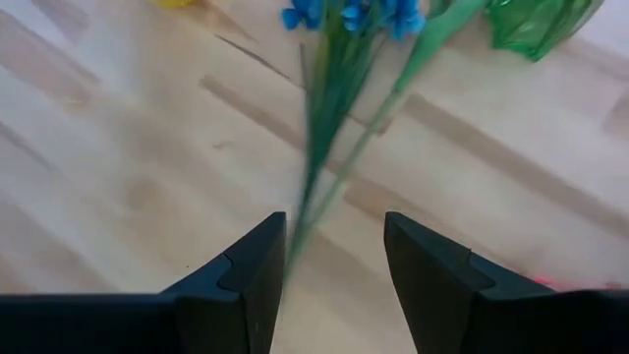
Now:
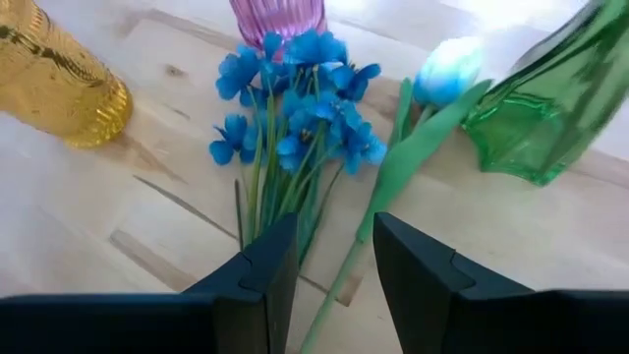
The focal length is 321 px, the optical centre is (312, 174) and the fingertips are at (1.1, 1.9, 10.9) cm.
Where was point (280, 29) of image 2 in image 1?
out of view
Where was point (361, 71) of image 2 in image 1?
out of view
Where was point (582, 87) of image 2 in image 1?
out of view
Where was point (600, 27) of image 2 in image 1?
out of view
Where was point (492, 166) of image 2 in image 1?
[502, 44]
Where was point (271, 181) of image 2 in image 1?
[334, 41]
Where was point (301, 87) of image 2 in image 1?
out of view
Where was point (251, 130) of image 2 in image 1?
[316, 1]
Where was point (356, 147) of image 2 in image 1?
[404, 18]
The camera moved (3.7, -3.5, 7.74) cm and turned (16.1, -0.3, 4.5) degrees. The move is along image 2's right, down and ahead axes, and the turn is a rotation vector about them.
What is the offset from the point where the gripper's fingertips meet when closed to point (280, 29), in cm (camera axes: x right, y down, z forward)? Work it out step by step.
Match in image 1: out of view, so can't triangulate
Depth ≈ 21.5 cm
Right of the camera = (x - centre x) * depth / focal length = (280 - 312) * 21.5 / 321 = -2.1 cm
Down from the camera = (y - centre y) * depth / focal length = (29 - 174) * 21.5 / 321 = -9.7 cm
Offset = (right, down, depth) - fingertips = (-2.1, -9.7, 21.5) - (1.1, 1.9, 10.9) = (-3.2, -11.6, 10.6) cm
If I closed now, would that point be between the fingertips? no
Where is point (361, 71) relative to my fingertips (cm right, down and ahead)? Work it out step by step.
Match in image 1: out of view, so can't triangulate
Depth ≈ 19.9 cm
Right of the camera = (x - centre x) * depth / focal length = (361 - 312) * 19.9 / 321 = 3.0 cm
Down from the camera = (y - centre y) * depth / focal length = (71 - 174) * 19.9 / 321 = -6.4 cm
Offset = (right, down, depth) - fingertips = (3.0, -6.4, 19.9) - (1.1, 1.9, 10.9) = (1.9, -8.3, 9.0) cm
If I closed now, would that point be between the fingertips? no
